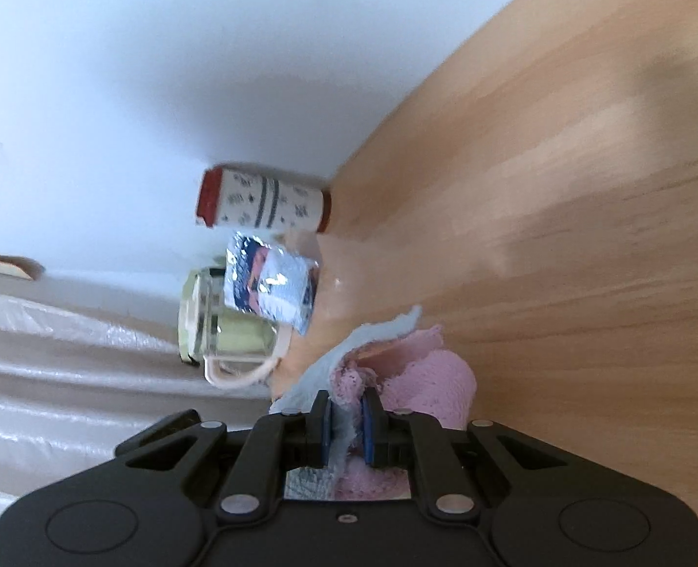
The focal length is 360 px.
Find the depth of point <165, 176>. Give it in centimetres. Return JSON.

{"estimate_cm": 48}

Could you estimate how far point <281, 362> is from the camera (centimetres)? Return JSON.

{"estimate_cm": 68}

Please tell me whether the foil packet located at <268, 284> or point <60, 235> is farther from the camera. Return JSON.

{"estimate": "point <60, 235>"}

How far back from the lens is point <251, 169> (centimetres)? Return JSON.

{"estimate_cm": 48}

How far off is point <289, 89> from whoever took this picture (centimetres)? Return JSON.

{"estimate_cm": 33}

